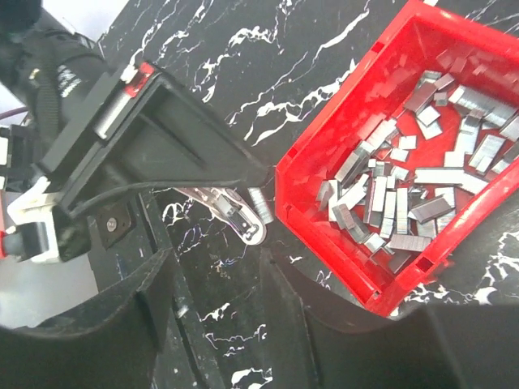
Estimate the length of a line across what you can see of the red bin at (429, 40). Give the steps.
Actual size ~ 11.8 cm
Opposite edges: (343, 84), (495, 207)
Apparent size = sqrt((495 - 343)**2 + (207 - 84)**2) = 196 px
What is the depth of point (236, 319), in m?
0.357
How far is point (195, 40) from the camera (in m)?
0.461
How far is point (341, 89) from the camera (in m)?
0.243
